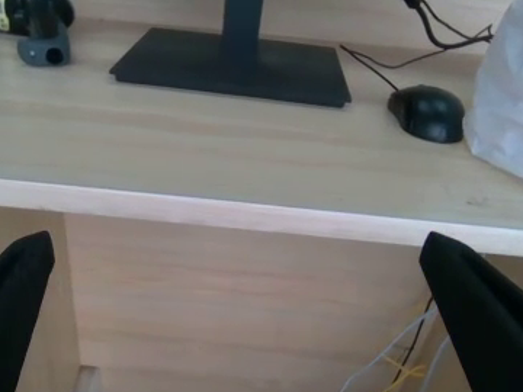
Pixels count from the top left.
To keep the black mouse in the shot while discarding one half, left or right, which half goes?
[1] right
[2] left
Answer: 2
To approach the black mouse, should a gripper at the image's centre head right or left in the picture?
[1] right
[2] left
Answer: 1
